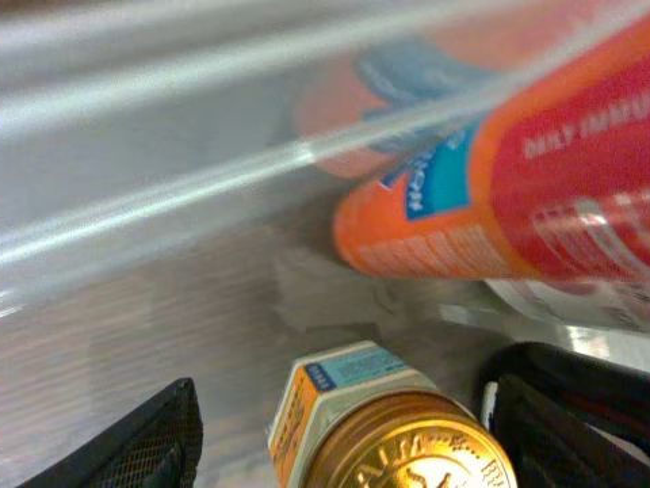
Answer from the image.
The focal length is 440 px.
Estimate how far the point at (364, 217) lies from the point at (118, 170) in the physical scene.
The 3D distance between the point at (118, 170) and the point at (364, 217) comes to 0.067 m.
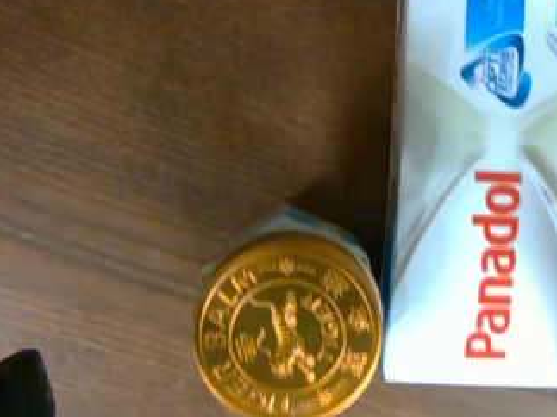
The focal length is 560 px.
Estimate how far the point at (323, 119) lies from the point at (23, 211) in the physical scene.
The 3D distance between the point at (23, 211) and the point at (323, 119) comes to 0.091 m.
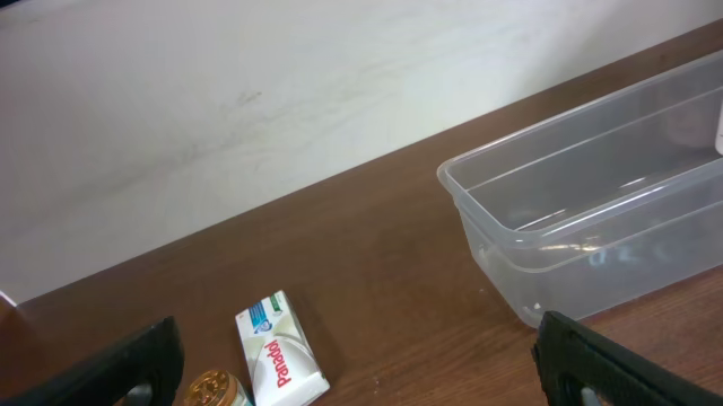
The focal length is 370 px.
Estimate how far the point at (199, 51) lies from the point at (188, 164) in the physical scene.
The 3D distance between the point at (188, 164) and the point at (199, 51) comes to 0.176 m.
